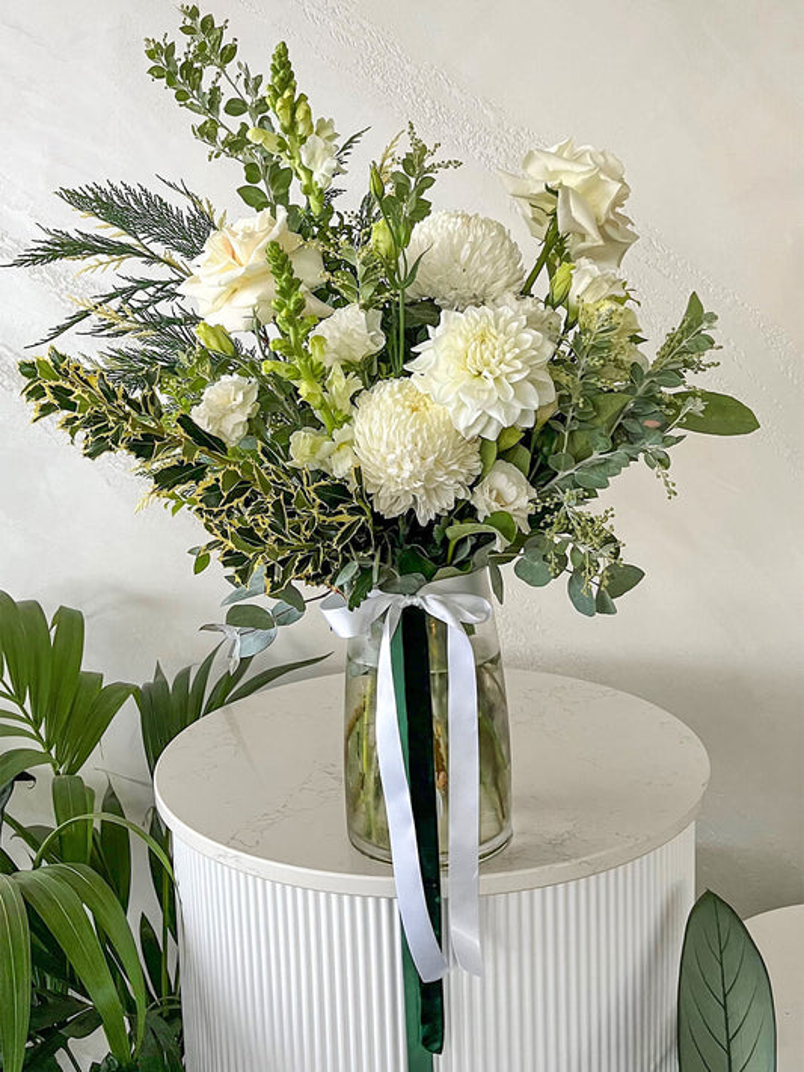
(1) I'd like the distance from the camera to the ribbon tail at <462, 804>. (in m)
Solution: 1.24 m
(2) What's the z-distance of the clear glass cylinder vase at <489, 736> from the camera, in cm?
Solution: 130 cm
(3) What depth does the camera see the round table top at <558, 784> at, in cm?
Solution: 143 cm
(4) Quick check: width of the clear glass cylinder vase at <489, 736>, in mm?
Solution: 121 mm
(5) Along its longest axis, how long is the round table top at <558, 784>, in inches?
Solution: 17 in
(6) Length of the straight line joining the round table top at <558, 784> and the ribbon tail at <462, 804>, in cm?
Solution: 20 cm
